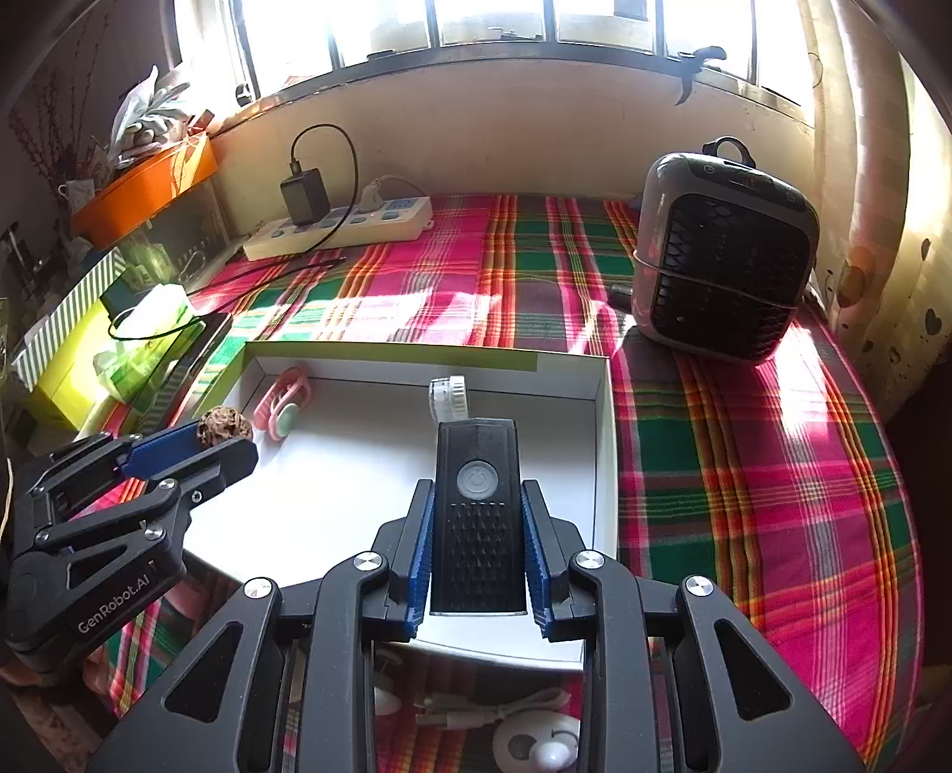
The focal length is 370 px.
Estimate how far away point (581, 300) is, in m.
0.263
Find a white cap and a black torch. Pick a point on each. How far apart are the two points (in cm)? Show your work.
White cap: at (448, 397), depth: about 18.3 cm
Black torch: at (477, 518), depth: about 10.5 cm
Gap across the image: about 3.9 cm
Depth gap = 18.3 - 10.5 = 7.8 cm
Straight-line distance = sqrt(gap across the image^2 + depth gap^2) = sqrt(3.9^2 + 7.8^2) = 8.7 cm
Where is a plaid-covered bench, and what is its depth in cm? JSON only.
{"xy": [743, 476], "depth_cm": 16.2}
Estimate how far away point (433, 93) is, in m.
0.332
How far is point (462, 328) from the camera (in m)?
0.257
